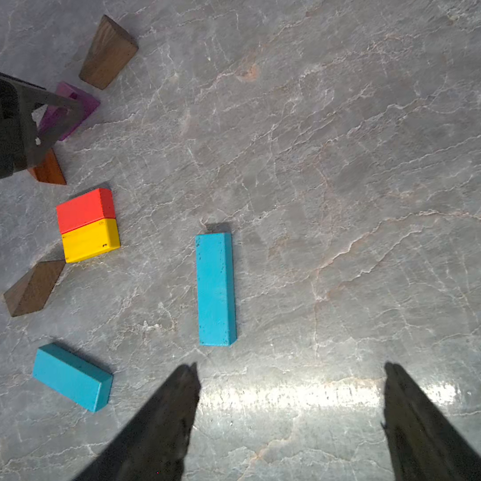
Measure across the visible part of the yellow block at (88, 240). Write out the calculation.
Actual size ≈ 6.1 cm
Endpoints: (64, 250), (117, 230)
Size in pixels = √((117 − 64)² + (250 − 230)²) = 57 px
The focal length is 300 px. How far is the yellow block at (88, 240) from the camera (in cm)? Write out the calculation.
Distance from the camera = focal length × actual size ÷ size in pixels = 300 × 6.1 ÷ 57 = 32.1 cm
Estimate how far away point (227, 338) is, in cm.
25.5
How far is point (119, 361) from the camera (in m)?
0.300
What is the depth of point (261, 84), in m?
0.274
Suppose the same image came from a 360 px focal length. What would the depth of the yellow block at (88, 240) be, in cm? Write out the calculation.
Distance from the camera = focal length × actual size ÷ size in pixels = 360 × 6.1 ÷ 57 = 38.5 cm
